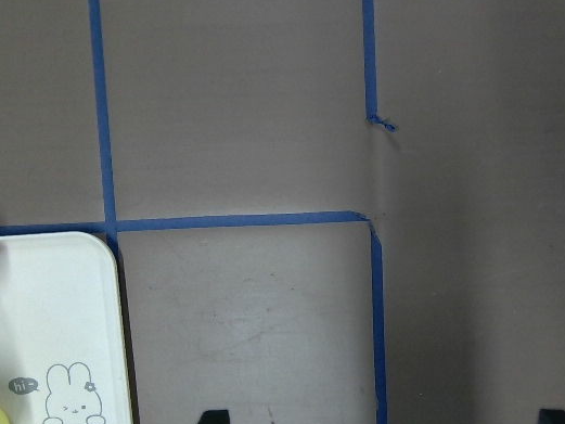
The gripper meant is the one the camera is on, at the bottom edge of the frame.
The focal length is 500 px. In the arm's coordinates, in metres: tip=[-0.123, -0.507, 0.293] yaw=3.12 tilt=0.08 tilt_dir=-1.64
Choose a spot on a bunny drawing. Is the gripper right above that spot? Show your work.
Bunny drawing: pixel (73, 402)
Where the gripper would land: (365, 289)
Gap right in the picture: about -0.275 m
Gap up in the picture: about -0.102 m
Picture right, in the arm's axes = (cos(yaw), sin(yaw)) = (cos(3.12), sin(3.12)) = (-1.000, 0.022)
Picture up, in the arm's axes = (-sin(yaw), cos(yaw)) = (-0.022, -1.000)
Move = gap right * picture right + gap up * picture up = -0.275 * (-1.000, 0.022) + (-0.102) * (-0.022, -1.000) = (0.277, 0.096) m
Goal = tip + move = (-0.123, -0.507) + (0.277, 0.096) = (0.154, -0.411) m
Distance to move = sqrt(0.277^2 + 0.096^2) = 0.293 m
Lined up (within 0.02 m)? 0.293 >= 0.02, so no
